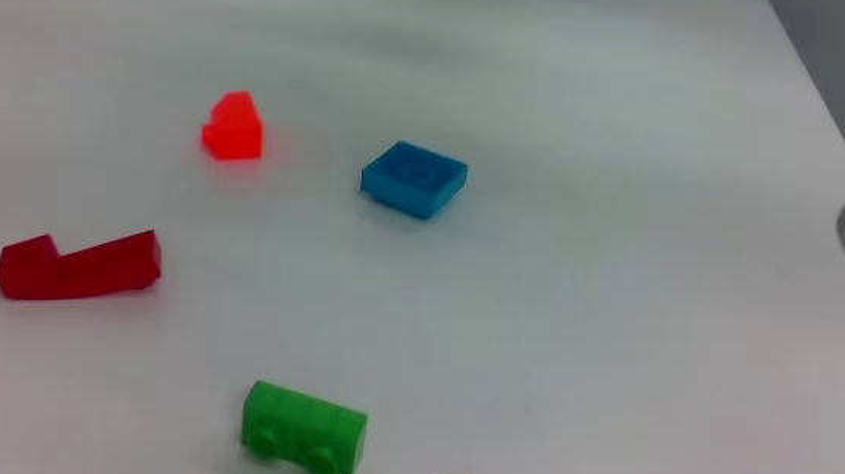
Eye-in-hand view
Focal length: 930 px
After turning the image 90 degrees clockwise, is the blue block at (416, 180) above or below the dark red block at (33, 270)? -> below
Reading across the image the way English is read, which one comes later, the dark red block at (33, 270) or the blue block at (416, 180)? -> the blue block
